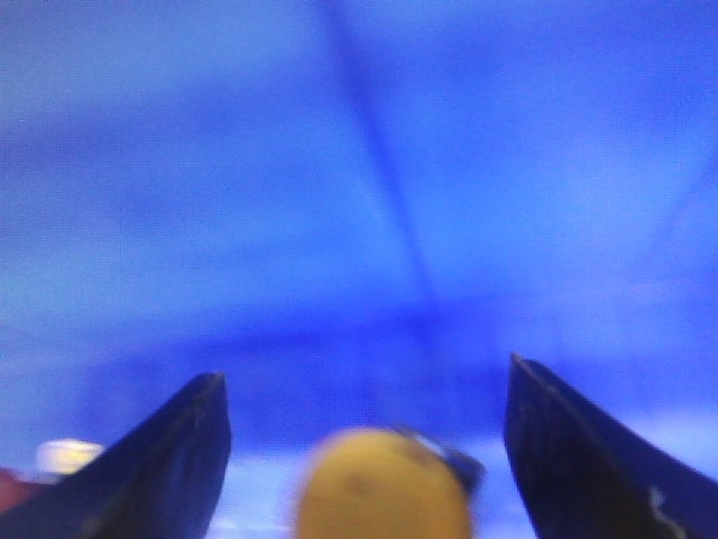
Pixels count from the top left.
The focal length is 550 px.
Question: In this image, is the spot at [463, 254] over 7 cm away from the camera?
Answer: Yes.

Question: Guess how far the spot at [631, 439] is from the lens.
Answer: 8.2 cm.

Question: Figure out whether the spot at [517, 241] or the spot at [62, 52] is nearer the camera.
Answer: The spot at [62, 52].

